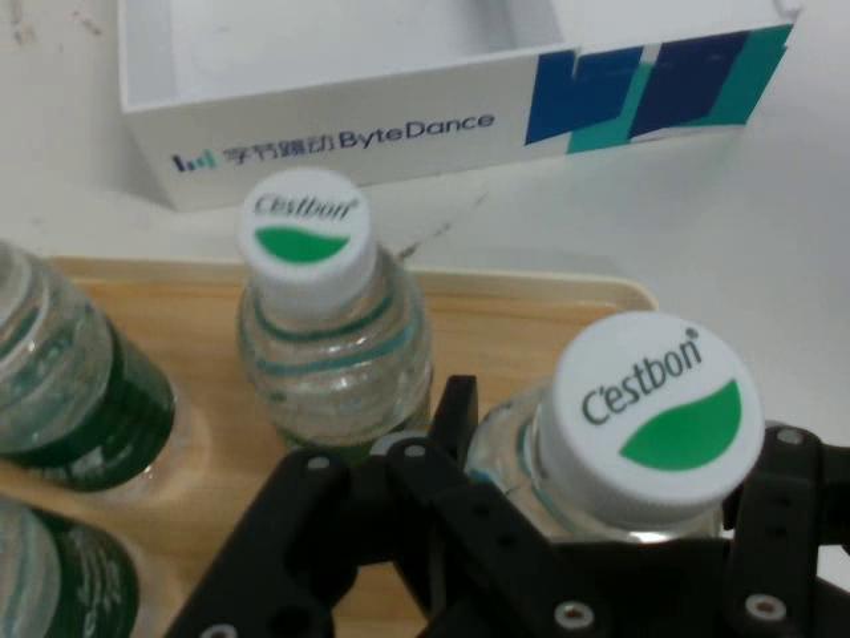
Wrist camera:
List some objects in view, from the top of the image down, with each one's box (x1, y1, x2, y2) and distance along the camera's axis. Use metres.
- white cardboard box: [120, 0, 800, 209], 0.339 m
- wooden tray: [0, 261, 655, 638], 0.377 m

